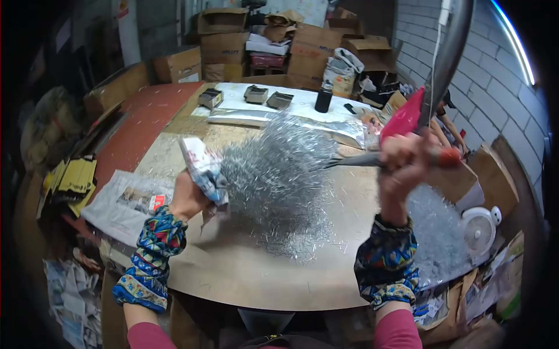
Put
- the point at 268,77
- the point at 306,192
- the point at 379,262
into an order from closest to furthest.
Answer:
the point at 379,262, the point at 306,192, the point at 268,77

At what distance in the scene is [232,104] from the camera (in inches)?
33.89

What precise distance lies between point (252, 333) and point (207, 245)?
0.990 ft

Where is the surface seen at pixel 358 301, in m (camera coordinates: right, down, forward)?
(0.226, 0.355, 0.393)

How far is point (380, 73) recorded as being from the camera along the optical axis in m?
1.84

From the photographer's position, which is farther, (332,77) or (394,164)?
(332,77)

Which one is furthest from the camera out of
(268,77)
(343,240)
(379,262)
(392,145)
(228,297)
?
(268,77)

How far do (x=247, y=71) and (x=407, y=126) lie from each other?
2.19 m

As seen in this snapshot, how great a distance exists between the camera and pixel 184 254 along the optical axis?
41.7cm

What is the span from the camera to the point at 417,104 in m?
0.48

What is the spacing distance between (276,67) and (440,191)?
2177 mm

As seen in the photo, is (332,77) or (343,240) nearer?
(343,240)

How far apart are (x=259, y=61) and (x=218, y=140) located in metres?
1.72

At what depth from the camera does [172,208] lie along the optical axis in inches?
11.19

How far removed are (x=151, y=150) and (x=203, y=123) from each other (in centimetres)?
27.8

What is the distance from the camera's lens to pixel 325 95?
0.87 metres

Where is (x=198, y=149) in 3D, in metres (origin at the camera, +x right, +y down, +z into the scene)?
(-0.145, -0.053, 0.289)

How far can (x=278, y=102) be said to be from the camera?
85.1cm

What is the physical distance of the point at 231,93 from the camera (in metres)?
0.94

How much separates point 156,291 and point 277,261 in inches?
12.48

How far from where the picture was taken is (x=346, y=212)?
1.871 feet

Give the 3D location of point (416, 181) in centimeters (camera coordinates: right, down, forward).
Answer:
(16.6, 0.2, 17.4)

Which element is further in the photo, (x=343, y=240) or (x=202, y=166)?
(x=343, y=240)
